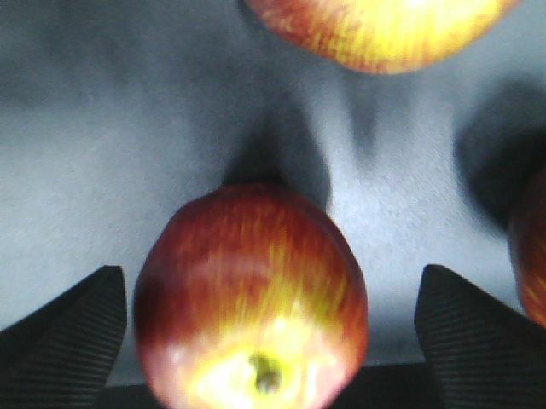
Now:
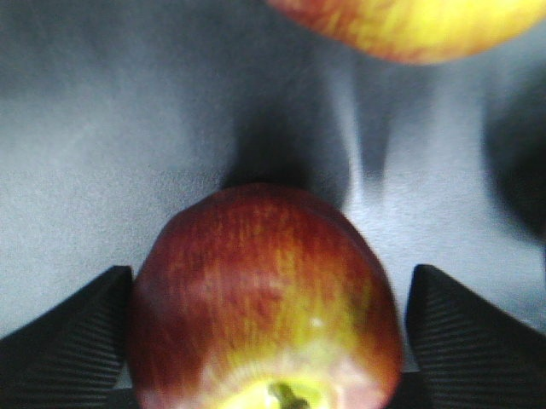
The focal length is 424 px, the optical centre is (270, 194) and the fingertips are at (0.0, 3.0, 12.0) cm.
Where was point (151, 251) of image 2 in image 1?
[163, 233]
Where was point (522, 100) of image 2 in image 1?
[487, 108]
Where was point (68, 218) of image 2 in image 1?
[86, 219]
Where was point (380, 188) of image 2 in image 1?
[366, 188]
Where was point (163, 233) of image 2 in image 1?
[175, 218]
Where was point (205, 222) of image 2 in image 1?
[213, 213]
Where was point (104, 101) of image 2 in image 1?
[123, 113]
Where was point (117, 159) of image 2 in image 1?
[132, 164]
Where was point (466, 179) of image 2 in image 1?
[441, 179]
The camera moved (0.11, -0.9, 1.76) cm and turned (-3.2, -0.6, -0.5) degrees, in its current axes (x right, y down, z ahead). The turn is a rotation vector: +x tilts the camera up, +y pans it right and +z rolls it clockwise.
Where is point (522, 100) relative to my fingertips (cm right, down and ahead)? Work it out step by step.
Match in image 1: (487, 108)
Lens distortion: small
Without the rotation = (487, 108) rotated by (3.2, 0.6, 0.5) degrees = (496, 84)
Parallax in x = 496 − 522 = -26 px
Pixels from centre = 496 − 270 = 226 px
Depth = (focal length × move right − pixels from centre × move ahead) / parallax = (424 × 0.11 − 226 × 1.76) / (-26) = (46.64 − 397.76) / (-26) = -351.12 / (-26) = 13.5 cm
Right of the camera = (x − centre x) × depth / focal length = (522 − 270) × 13.5 / 424 = 8.0 cm
Down from the camera = (y − centre y) × depth / focal length = (100 − 194) × 13.5 / 424 = -3.0 cm
From the fingertips = (right, down, depth) − fingertips = (8.0, -3.0, 13.5) − (0.0, 3.0, 12.0) = (8.0, -6.0, 1.5) cm
Would closing now pinch that exact spot? no
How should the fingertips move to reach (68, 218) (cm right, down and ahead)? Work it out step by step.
Match in image 1: (86, 219)
Lens distortion: small
Without the rotation = (86, 219) rotated by (3.2, 0.6, 0.5) degrees = (91, 194)
Parallax in y = 194 − 218 = -24 px
Pixels from centre = 194 − 194 = 0 px
Depth = (focal length × move down − pixels from centre × move ahead) / parallax = (424 × (-0.9) − 0 × 1.76) / (-24) = (-381.6 − 0) / (-24) = -381.6 / (-24) = 15.9 cm
Right of the camera ≈ -7.4 cm
Down from the camera ≈ 0.9 cm
From the fingertips = (right, down, depth) − fingertips = (-7.4, 0.9, 15.9) − (0.0, 3.0, 12.0) = (-7.4, -2.1, 3.9) cm
Would closing now pinch that exact spot? no
